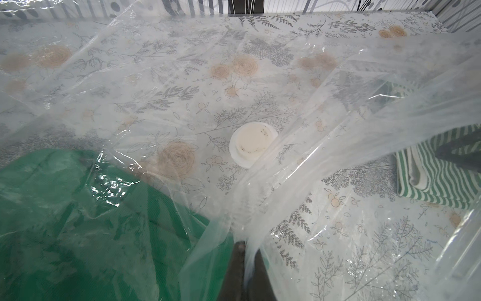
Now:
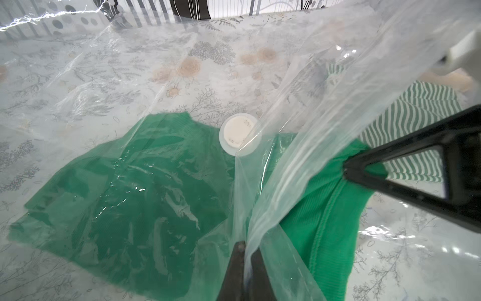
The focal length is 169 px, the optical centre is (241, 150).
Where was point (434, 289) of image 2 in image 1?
out of view
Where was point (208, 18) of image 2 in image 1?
[261, 12]
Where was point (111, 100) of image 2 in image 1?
[170, 95]
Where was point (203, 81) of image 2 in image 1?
[261, 83]
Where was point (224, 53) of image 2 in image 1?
[282, 54]
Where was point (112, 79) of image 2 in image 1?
[171, 71]
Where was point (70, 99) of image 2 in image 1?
[131, 89]
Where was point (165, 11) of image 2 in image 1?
[220, 1]
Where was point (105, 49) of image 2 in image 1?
[162, 38]
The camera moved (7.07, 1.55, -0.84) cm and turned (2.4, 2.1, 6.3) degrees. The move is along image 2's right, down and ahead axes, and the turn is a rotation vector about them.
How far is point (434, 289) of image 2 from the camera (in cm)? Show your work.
Same point in image 1: out of view, so can't triangulate
Depth by eye: about 18.5 cm
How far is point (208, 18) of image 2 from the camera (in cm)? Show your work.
Same point in image 1: (261, 12)
Lens distortion: small, but non-square pixels can throw off triangulation
Depth by eye: about 35.2 cm
